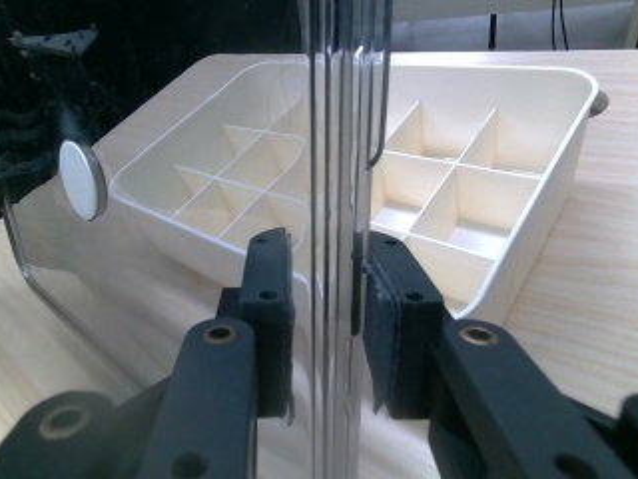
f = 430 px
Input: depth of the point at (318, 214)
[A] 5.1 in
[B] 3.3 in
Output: B
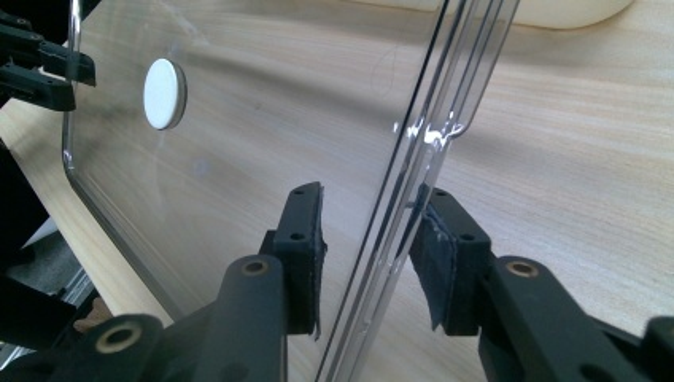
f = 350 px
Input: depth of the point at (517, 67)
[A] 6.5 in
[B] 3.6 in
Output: A
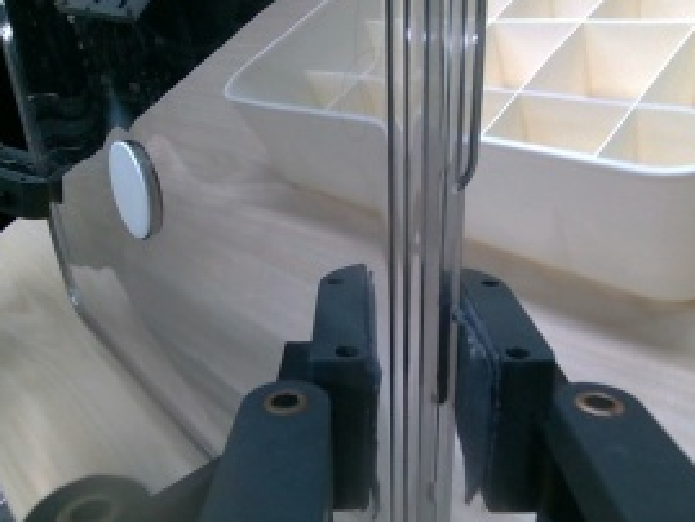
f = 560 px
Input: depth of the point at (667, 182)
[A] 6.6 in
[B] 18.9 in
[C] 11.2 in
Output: A
